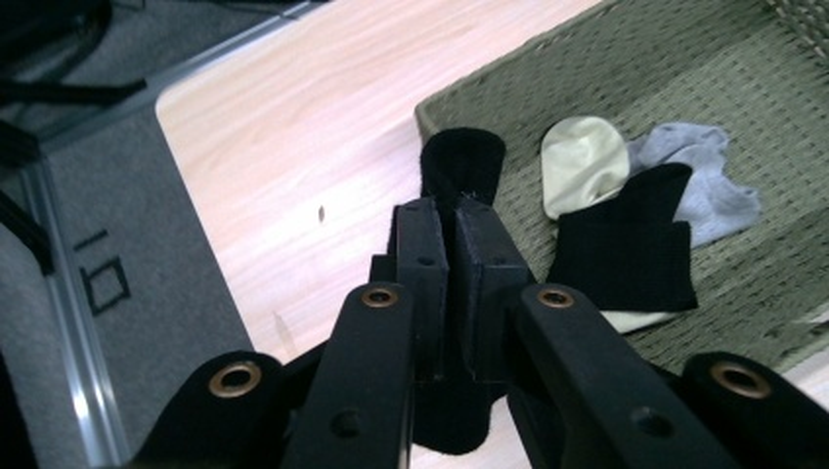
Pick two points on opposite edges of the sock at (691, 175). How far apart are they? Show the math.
Physical size ≈ 10.9 cm
Opposite edges: (663, 125), (724, 235)
Apparent size = √((724 − 663)² + (235 − 125)²) = 126 px
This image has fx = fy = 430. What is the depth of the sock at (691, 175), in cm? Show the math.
Depth = focal length × physical size / apparent size = 430 × 10.9 / 126 = 37.2 cm
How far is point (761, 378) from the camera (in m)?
0.06
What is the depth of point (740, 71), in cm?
40.8
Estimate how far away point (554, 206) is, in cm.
38.0
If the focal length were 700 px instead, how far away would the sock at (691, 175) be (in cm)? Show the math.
Depth = focal length × physical size / apparent size = 700 × 10.9 / 126 = 60.6 cm
